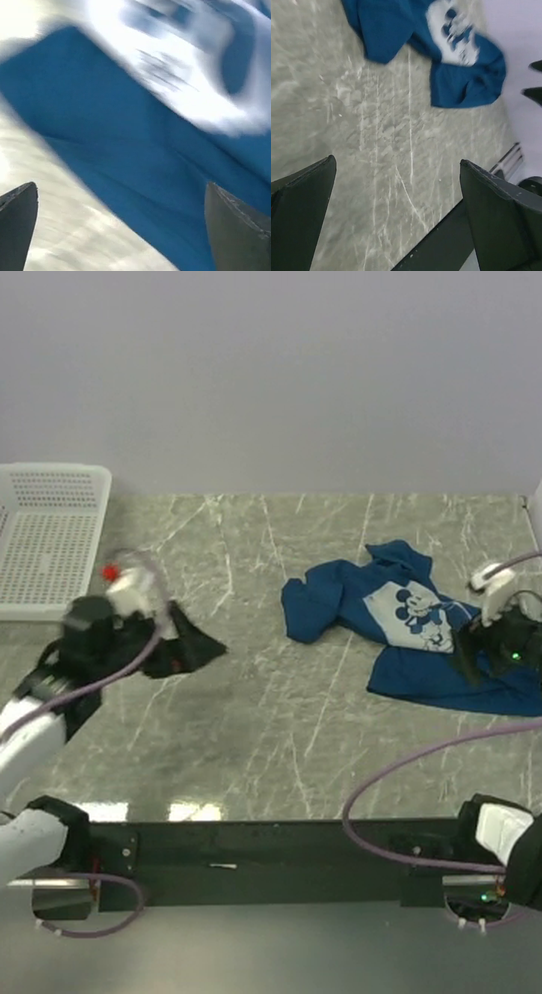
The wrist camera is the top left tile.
The t-shirt at (x=191, y=144), relative to the gripper: left side or right side?
=> right
What is the forward (approach-axis) distance from the jaw tips to the t-shirt at (x=191, y=144) (centimeters)? Leave out the unit.
=> 11.3
